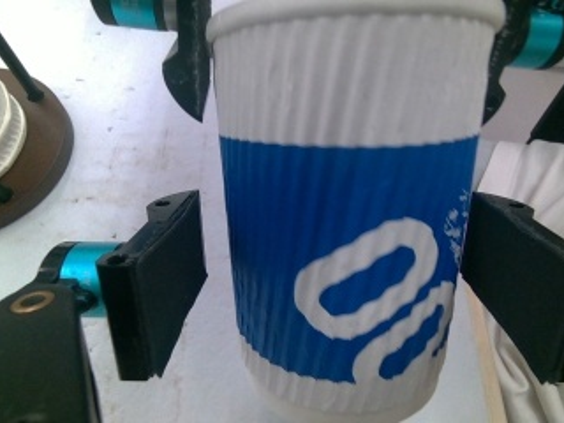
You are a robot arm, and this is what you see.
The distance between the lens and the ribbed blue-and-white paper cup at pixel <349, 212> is 0.06 m.
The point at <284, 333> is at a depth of 0.07 m.
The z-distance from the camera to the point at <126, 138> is 0.23 m.
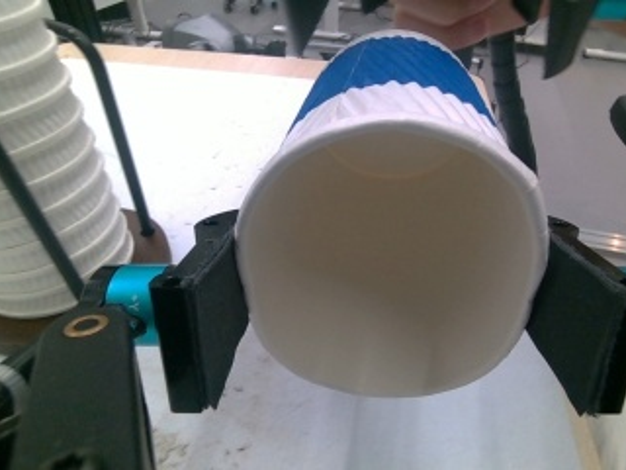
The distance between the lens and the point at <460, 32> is 0.20 m.
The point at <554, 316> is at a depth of 0.07 m.
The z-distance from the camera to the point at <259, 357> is 0.21 m.
